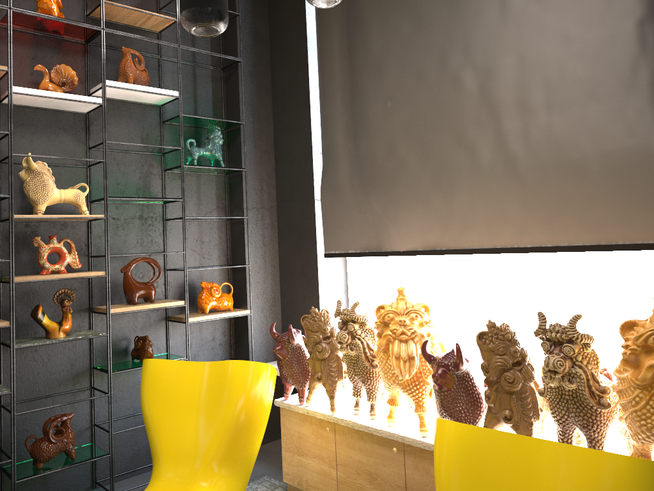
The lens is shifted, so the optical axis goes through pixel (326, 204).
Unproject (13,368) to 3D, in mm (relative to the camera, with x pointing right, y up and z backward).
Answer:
(-1612, -843, -2908)

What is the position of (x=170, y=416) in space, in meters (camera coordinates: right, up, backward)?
(-0.71, -0.96, -2.57)

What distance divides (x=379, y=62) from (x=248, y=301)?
1.87 meters

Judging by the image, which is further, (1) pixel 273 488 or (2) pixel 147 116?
(2) pixel 147 116

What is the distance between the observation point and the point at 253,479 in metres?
3.41

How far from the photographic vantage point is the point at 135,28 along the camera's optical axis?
3.81 m

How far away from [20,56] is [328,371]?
2.53 meters

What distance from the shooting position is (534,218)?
2.75 meters

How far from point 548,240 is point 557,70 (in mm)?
810

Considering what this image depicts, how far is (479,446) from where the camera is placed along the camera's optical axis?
1.49m

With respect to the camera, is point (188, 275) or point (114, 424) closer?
point (114, 424)

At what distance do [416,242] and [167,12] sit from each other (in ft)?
7.80

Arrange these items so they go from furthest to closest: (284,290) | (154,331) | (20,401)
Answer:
1. (284,290)
2. (154,331)
3. (20,401)

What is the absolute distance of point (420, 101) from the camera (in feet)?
10.7

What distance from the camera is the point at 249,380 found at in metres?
2.51

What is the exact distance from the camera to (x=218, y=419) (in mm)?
2486

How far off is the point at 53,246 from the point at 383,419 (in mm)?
2041

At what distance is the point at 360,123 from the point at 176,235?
1.47m

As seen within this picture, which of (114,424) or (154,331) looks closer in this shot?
(114,424)

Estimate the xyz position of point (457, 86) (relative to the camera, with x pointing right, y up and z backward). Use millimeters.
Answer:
(714, 644, -3088)

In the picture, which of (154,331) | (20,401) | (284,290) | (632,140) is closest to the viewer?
(632,140)

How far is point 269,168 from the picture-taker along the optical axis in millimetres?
4242

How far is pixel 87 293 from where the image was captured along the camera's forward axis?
11.3ft
